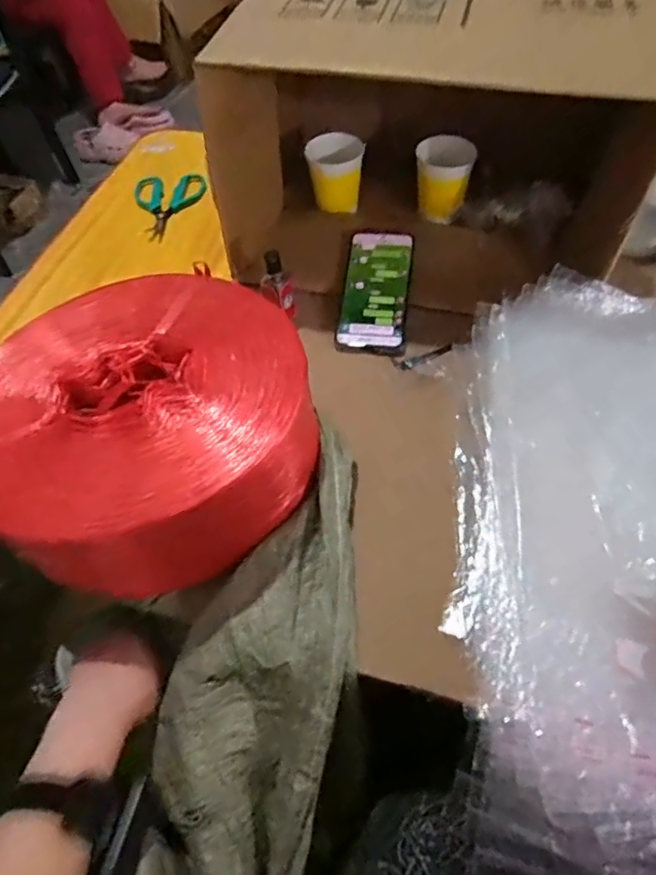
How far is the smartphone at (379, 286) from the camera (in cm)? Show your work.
Edge pixels: (381, 232), (370, 353)
Actual span across the view ≈ 14.0 cm
Apparent span = sqrt((381 - 370)^2 + (353 - 232)^2) = 121 px
Focal length ≈ 560 px
Depth = focal length * actual span / apparent span = 560 * 14.0 / 121 = 64.8 cm
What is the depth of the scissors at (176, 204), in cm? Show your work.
Edge pixels: (134, 190), (207, 190)
Actual span across the view ≈ 10.8 cm
Apparent span = 207 - 134 = 73 px
Depth = focal length * actual span / apparent span = 560 * 10.8 / 73 = 82.8 cm
